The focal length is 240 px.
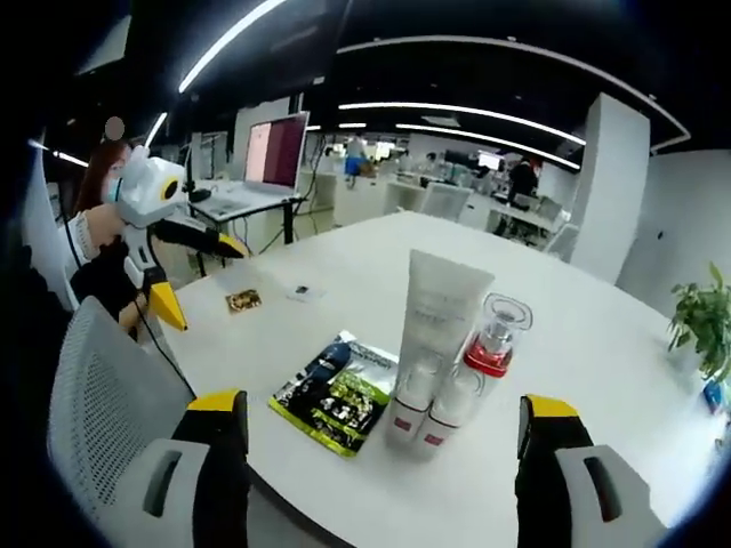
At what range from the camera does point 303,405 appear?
23.9 cm

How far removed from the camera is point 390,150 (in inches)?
179.88

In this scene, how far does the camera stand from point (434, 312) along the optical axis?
17.1cm

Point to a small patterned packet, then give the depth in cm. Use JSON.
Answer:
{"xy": [242, 300], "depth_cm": 39.8}

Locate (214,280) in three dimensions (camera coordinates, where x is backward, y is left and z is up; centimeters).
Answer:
(-44.4, 36.7, 1.2)

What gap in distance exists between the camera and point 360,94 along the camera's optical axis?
149.29 inches

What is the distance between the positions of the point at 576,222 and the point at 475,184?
6.224ft

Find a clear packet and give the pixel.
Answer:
(300, 292)

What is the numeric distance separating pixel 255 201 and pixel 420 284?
1.938ft

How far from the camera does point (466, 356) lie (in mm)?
167

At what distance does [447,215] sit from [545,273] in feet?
4.42

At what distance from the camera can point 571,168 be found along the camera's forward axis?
3370mm

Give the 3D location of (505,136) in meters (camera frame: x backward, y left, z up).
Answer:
(-3.749, -2.556, 3.049)

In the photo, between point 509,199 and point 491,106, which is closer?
point 509,199

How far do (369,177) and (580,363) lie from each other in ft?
9.38

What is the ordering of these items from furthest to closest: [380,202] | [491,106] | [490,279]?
[491,106]
[380,202]
[490,279]

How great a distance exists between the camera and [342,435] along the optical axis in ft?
0.70

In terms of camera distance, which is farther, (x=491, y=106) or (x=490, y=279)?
(x=491, y=106)

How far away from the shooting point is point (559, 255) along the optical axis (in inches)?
64.40
